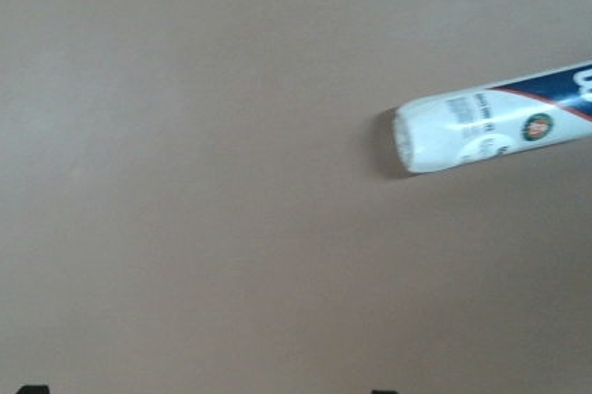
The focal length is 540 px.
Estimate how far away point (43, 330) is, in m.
0.635
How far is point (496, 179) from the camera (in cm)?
59.5
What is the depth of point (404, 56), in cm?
57.1
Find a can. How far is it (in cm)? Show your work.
Location: (582, 99)
Opposite edges: (509, 79), (524, 149)
Size in pixels = √((524 - 509)² + (149 - 79)²) = 72 px
Physical size ≈ 6.9 cm
Depth = focal length · physical size / size in pixels = 540 · 6.9 / 72 = 51.8 cm
